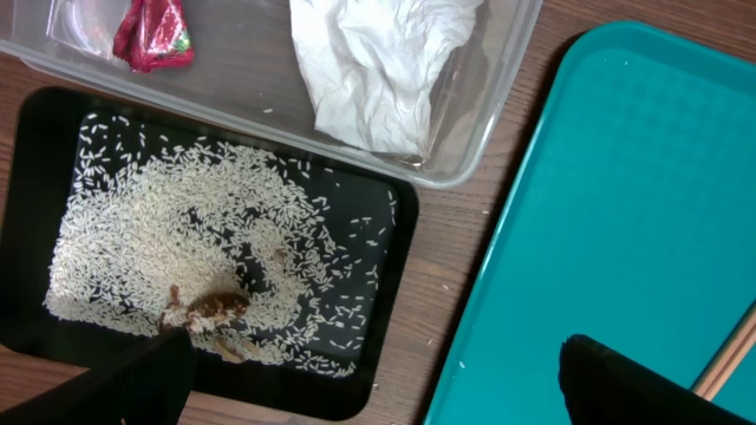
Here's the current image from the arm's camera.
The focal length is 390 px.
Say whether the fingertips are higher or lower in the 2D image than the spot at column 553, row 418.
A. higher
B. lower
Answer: A.
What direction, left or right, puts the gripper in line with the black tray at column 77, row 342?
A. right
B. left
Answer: B.
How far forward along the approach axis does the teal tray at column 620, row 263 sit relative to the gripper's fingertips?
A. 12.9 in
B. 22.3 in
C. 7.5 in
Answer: C.
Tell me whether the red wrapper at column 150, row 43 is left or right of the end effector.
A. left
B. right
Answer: A.
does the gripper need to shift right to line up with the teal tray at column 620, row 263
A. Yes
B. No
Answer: A.
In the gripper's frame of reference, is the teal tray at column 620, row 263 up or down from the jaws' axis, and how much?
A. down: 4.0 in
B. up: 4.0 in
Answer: A.
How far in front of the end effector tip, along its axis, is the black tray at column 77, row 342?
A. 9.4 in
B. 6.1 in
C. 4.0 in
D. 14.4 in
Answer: B.
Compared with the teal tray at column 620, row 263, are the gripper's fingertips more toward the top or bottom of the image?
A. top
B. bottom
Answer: B.
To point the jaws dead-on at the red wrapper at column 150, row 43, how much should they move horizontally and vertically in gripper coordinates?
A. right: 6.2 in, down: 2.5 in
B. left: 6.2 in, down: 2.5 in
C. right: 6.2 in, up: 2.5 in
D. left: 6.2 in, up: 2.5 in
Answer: D.
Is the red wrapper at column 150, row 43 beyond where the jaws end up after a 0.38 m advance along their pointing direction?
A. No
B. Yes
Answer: A.
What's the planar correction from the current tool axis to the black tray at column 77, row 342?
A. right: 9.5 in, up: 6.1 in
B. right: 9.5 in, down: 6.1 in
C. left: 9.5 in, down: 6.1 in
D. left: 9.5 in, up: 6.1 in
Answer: C.
